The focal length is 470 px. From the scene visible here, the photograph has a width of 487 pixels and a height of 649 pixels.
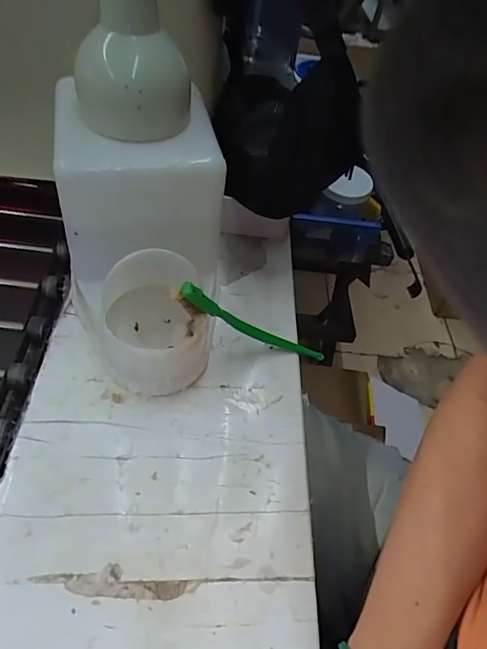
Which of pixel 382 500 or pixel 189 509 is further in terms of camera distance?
pixel 382 500

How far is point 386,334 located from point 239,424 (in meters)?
1.305

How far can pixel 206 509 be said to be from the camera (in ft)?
1.155

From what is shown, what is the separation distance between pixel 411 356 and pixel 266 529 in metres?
1.258

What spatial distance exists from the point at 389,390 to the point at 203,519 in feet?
2.965

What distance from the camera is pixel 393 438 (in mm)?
1126

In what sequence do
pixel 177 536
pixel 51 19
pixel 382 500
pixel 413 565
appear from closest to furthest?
pixel 413 565, pixel 177 536, pixel 51 19, pixel 382 500

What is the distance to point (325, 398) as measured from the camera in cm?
106.0

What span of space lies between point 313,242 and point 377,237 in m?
0.129

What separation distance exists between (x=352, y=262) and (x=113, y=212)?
65.2 cm

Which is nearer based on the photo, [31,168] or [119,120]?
[119,120]

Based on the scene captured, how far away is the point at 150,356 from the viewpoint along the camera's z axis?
0.372m

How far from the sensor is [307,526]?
0.354 metres

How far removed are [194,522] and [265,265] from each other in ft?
0.940

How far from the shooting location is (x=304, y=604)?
0.322 metres

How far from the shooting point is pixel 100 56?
0.341m

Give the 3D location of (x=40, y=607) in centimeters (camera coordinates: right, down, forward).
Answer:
(-13.0, 18.1, 30.0)

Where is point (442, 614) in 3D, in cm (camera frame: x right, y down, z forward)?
(11.6, 16.9, 27.4)

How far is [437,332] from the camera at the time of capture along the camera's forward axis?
162.2cm

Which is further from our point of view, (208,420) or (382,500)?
(382,500)

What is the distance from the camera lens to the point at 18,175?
0.498 metres

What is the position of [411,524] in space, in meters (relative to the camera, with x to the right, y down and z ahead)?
(0.108, 0.129, 0.302)

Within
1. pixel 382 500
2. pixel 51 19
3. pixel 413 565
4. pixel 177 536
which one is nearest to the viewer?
pixel 413 565
